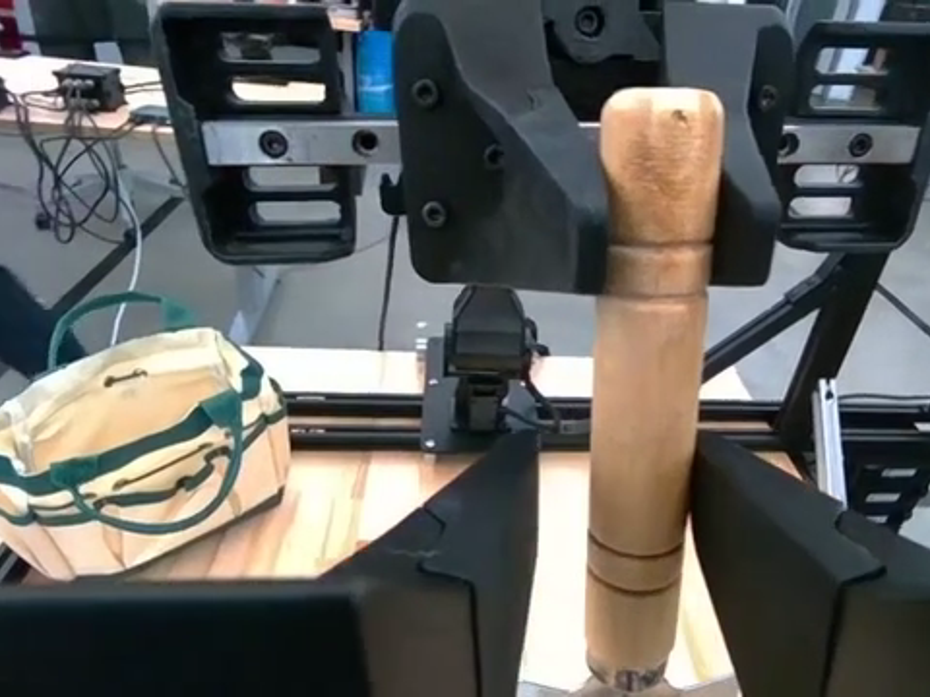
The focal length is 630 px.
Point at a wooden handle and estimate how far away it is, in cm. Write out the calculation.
Pixel: (642, 349)
Endpoints: (593, 388), (698, 391)
Apparent size = sqrt((698 - 593)**2 + (391 - 388)**2) = 105 px
Physical size ~ 1.5 cm
Depth = focal length * physical size / apparent size = 630 * 1.5 / 105 = 9.0 cm
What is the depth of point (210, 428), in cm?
46.6
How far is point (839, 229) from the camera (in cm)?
17.4
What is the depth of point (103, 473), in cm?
42.0
